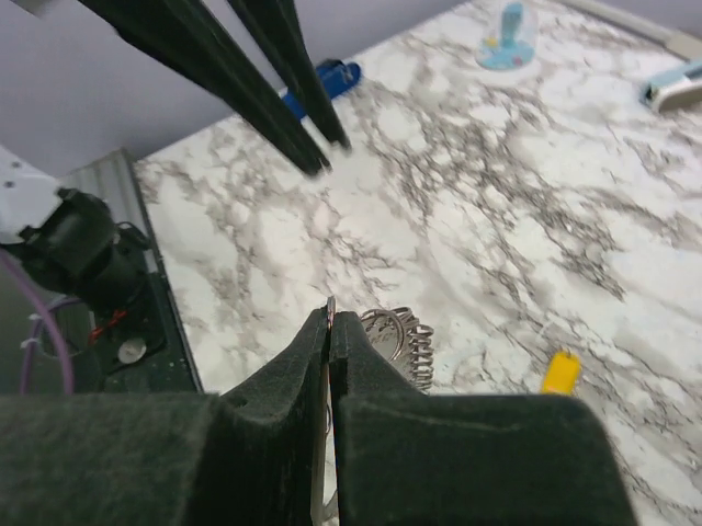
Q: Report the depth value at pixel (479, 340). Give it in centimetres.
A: 39.1 centimetres
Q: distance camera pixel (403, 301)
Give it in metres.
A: 0.429 metres
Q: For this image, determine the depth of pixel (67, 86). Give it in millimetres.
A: 584 millimetres
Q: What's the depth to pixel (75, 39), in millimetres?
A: 553 millimetres
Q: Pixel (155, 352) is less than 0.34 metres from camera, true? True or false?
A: false
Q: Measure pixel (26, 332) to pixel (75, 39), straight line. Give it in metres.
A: 0.376 metres
